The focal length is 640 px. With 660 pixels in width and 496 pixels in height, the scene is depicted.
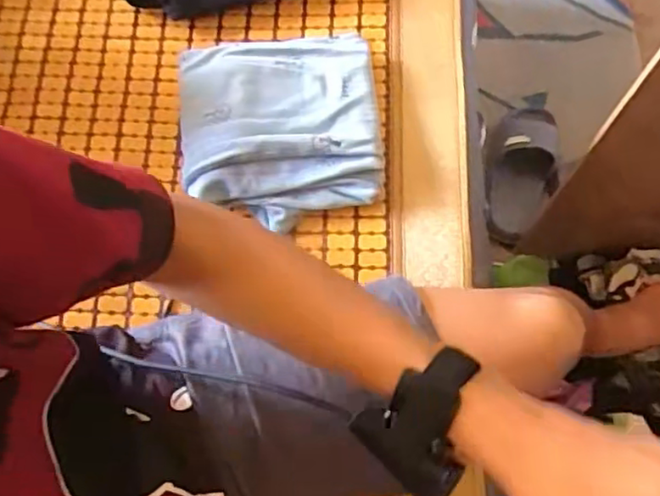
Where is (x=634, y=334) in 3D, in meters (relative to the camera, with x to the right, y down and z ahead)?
(0.469, 0.132, 0.984)

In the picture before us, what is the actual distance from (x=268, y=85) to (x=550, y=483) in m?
0.51

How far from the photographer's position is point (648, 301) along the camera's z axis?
100.4 centimetres

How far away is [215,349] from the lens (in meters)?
0.53

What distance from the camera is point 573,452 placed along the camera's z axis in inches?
12.90

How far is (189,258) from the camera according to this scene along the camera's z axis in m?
0.40

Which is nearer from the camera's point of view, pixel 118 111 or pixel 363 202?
pixel 363 202

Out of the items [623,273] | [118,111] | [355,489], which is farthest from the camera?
[623,273]

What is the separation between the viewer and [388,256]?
0.67 m

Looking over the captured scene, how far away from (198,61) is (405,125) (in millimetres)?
246

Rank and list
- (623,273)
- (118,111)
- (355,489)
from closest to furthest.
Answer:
1. (355,489)
2. (118,111)
3. (623,273)

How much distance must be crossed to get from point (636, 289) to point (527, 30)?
0.72m

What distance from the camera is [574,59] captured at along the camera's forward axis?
139.0 cm

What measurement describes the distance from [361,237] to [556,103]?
35.88 inches

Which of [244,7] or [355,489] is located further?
[244,7]

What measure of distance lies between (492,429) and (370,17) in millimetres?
574

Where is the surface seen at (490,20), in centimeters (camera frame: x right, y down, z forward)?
(36.3, -51.2, 144.5)

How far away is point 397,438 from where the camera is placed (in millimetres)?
379

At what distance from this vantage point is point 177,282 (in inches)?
16.27

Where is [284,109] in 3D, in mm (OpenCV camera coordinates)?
(-48, -147, 679)

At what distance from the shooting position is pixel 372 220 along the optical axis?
673 millimetres

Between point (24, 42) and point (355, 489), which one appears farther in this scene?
point (24, 42)

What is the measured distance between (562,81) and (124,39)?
98.8cm
